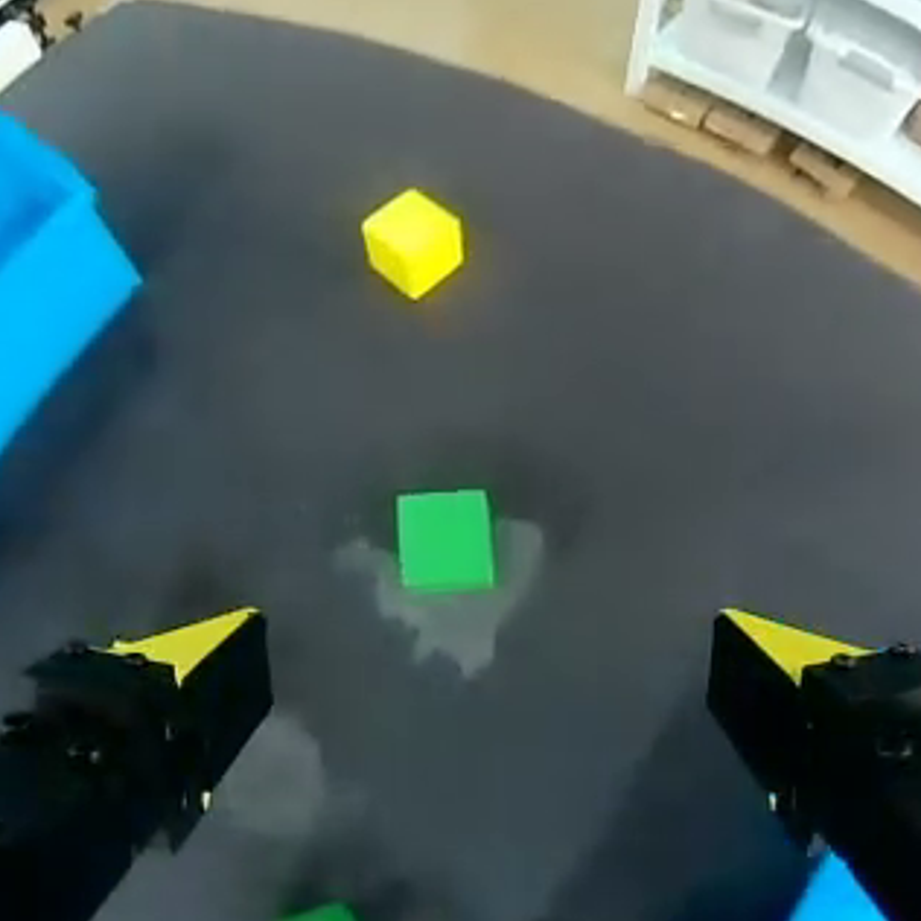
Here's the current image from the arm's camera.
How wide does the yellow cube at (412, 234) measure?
About 4.1 centimetres.
